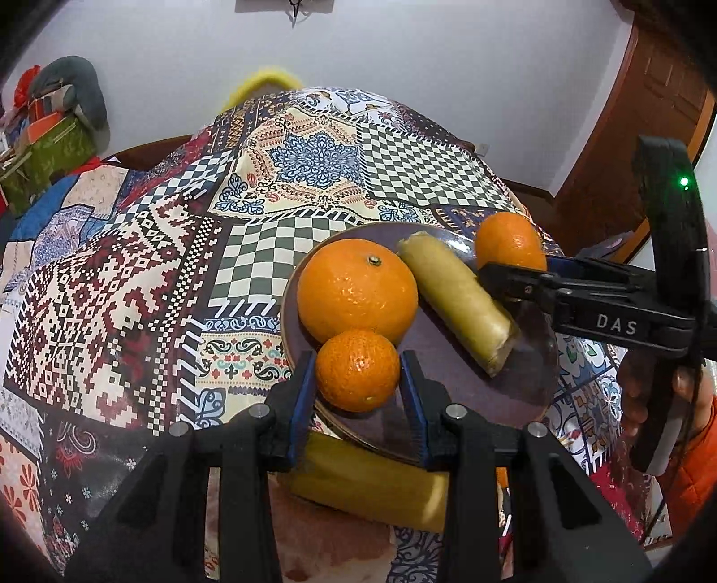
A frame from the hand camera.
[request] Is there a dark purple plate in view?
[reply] Yes.
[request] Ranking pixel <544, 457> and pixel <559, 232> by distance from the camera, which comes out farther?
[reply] pixel <559, 232>
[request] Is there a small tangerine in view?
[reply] Yes.
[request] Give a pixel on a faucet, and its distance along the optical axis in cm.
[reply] Not in frame.
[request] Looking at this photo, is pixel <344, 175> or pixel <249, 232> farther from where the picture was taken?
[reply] pixel <344, 175>
